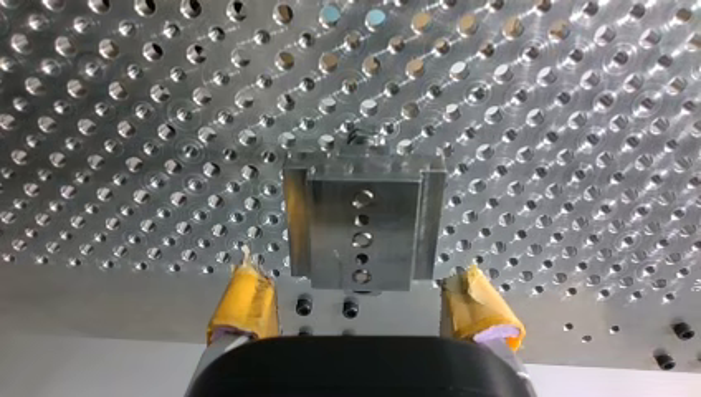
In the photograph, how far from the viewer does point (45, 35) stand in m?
0.226

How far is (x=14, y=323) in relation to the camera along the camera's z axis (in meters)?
0.336

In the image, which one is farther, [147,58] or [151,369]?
[151,369]

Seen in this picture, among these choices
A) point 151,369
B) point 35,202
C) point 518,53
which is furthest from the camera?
point 151,369

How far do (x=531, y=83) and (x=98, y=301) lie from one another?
0.287 m

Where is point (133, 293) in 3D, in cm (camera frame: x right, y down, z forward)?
(-13.9, 5.1, 31.7)

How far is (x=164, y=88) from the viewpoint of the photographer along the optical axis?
0.788ft

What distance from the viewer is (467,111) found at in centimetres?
24.0

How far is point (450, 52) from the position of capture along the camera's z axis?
22.4cm

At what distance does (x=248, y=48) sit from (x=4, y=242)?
0.645ft

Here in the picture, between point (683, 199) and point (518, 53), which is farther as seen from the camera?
point (683, 199)

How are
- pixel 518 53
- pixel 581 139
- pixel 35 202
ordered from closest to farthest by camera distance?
pixel 518 53, pixel 581 139, pixel 35 202

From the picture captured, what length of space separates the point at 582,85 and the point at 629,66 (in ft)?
0.067

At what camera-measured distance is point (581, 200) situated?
266mm

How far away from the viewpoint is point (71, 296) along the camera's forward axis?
1.049ft

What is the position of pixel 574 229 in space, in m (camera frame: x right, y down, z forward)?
(0.123, 0.009, 0.276)

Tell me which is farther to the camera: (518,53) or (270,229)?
(270,229)

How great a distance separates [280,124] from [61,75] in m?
0.104

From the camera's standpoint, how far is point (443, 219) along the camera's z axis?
0.276 meters

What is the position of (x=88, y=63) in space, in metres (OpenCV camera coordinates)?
(-0.123, -0.069, 0.233)

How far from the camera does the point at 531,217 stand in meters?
0.273

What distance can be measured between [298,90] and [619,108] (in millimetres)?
152

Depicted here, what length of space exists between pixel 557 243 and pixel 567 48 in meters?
0.111
